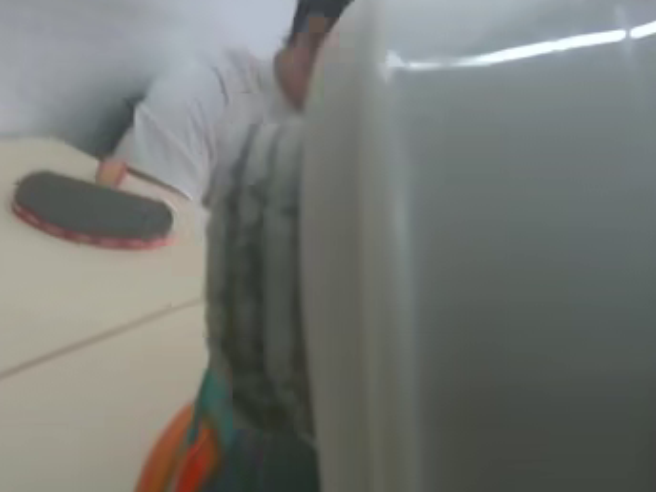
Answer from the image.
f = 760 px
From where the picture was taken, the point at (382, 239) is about 5.0 centimeters away.
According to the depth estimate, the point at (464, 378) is 4.9 centimeters from the camera.
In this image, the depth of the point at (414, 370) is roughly 4.9 centimeters.
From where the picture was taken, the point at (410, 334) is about 4.9 centimeters away.
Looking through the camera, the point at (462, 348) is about 4.9 centimeters away.
